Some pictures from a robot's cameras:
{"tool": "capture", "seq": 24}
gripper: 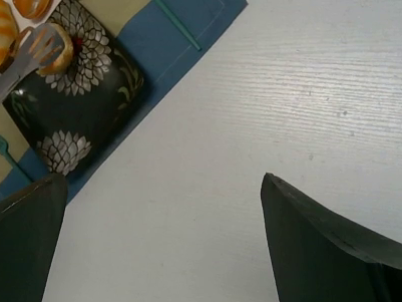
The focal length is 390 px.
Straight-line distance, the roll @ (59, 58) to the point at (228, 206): 0.283 m.
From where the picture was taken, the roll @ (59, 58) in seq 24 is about 0.492 m away.
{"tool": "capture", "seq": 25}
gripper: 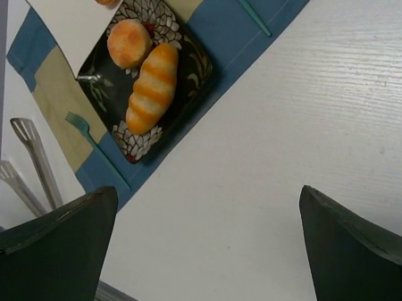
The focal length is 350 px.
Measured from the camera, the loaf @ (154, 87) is 0.454 m away.
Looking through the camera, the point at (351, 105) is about 0.353 m away.
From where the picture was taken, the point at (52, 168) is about 0.663 m away.
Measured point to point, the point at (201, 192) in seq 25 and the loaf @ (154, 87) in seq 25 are 0.149 m apart.
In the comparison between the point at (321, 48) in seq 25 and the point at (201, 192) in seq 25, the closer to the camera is the point at (321, 48) in seq 25.
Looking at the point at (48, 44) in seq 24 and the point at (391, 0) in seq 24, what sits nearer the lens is the point at (391, 0) in seq 24.
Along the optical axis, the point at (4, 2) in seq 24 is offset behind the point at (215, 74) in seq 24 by 0.117 m.
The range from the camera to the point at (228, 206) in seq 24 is 0.450 m.
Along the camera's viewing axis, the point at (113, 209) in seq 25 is 0.149 m out.
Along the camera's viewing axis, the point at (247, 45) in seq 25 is 0.420 m out.
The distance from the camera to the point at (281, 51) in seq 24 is 0.430 m.
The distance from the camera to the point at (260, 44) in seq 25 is 0.410 m.
